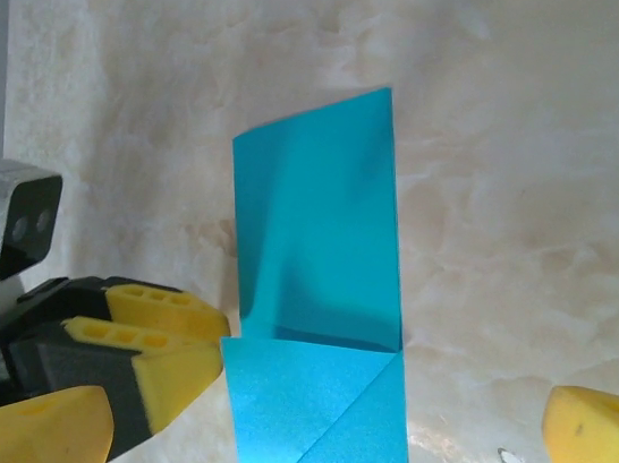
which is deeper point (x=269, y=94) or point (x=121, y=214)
point (x=121, y=214)

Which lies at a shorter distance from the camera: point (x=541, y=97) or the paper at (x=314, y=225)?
point (x=541, y=97)

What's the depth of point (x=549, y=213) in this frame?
5.3 inches

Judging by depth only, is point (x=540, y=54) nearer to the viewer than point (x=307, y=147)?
yes

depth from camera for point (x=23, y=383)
6.8 inches

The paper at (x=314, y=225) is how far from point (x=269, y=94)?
2.9 inches

